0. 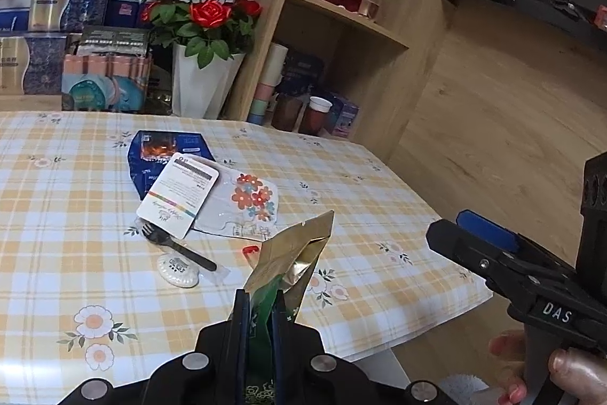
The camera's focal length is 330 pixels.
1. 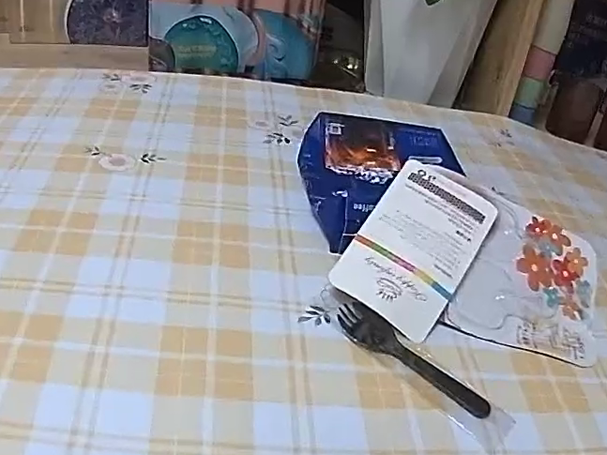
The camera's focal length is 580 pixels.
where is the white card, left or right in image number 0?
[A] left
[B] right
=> [A] left
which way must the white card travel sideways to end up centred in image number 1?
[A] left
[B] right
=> [A] left
